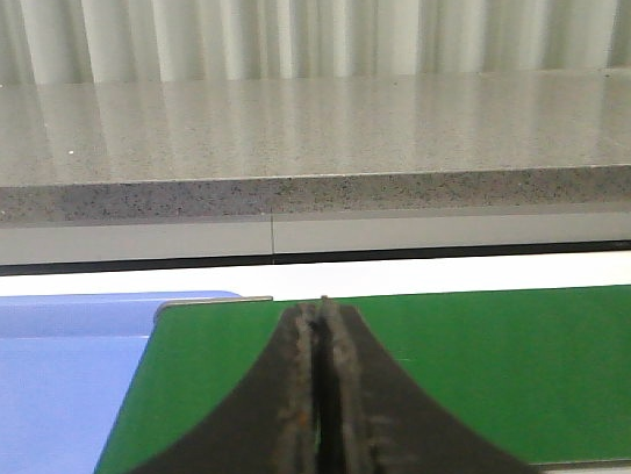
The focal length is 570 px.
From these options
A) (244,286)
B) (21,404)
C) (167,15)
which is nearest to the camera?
(21,404)

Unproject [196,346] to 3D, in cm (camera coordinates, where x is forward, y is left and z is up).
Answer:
(34.3, 7.1, -6.5)

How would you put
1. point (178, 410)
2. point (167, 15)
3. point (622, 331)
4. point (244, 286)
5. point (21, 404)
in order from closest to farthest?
point (178, 410), point (622, 331), point (21, 404), point (244, 286), point (167, 15)

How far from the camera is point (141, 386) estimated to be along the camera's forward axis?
0.313m

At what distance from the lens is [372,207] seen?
1.841 ft

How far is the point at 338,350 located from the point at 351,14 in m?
0.999

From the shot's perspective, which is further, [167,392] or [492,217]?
[492,217]

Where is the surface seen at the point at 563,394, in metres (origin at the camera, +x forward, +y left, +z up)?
(0.293, -0.125, -0.079)

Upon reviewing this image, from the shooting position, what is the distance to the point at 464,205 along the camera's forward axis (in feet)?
1.843

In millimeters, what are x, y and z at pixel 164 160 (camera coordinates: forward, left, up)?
(601, 160, 81)

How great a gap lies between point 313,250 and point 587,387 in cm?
33.0

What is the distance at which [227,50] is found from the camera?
102.3 cm

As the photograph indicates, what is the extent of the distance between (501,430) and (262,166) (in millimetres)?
371

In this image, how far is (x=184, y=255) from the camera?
58.7cm

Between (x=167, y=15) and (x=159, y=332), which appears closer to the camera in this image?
(x=159, y=332)

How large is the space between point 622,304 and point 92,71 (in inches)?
37.66

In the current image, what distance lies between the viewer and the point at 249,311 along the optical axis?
1.222ft

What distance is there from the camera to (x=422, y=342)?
13.26 inches

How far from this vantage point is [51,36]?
1013mm

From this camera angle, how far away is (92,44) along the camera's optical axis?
1.004m

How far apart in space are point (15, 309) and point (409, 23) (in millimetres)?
802

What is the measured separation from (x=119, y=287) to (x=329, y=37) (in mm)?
659

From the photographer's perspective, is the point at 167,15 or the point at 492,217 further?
the point at 167,15
